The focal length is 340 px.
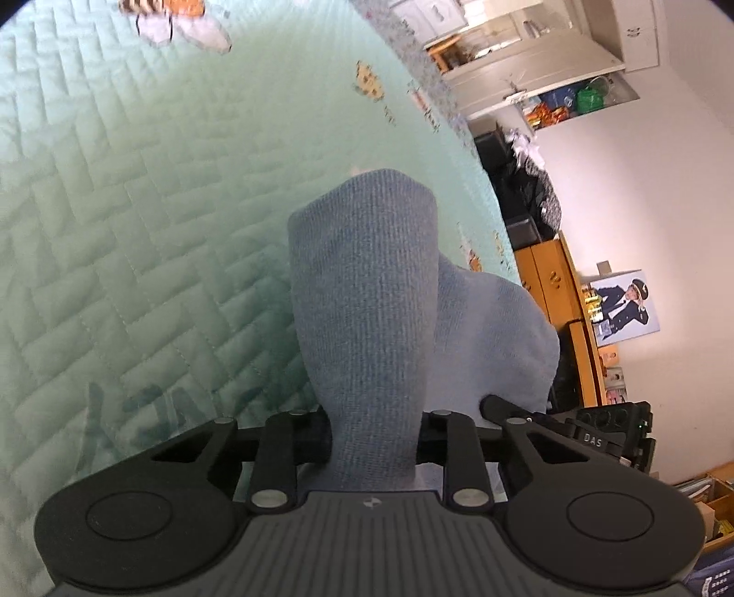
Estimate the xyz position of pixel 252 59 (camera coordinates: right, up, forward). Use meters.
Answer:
(-0.087, 0.186, 0.185)

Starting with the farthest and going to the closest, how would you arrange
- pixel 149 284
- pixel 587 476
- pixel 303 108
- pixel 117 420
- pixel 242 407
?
pixel 303 108
pixel 242 407
pixel 149 284
pixel 117 420
pixel 587 476

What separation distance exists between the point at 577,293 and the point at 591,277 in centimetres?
62.0

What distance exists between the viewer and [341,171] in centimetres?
24.6

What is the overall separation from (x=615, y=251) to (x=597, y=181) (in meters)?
0.56

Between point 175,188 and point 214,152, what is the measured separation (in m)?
0.04

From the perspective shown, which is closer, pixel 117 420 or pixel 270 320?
pixel 117 420

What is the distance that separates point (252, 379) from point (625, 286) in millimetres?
2183

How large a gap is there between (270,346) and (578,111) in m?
3.10

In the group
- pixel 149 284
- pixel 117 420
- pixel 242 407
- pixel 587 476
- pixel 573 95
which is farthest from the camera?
pixel 573 95

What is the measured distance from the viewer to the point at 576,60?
1885mm

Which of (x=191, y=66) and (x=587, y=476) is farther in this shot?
(x=191, y=66)

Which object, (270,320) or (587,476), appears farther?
(270,320)

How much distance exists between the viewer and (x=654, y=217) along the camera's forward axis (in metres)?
1.59

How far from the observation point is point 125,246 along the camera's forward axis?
0.328 feet

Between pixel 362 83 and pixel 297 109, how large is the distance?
0.19 metres

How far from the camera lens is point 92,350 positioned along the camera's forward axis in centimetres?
8.2

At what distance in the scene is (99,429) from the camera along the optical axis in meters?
0.08

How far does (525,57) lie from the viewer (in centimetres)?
220.3

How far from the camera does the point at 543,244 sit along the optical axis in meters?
1.53

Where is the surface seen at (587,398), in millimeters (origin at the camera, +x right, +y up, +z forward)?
(932, -354, 1239)

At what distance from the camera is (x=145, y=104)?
0.365 ft

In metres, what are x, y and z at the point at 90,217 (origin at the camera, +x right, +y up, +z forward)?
(-0.101, 0.036, 0.088)
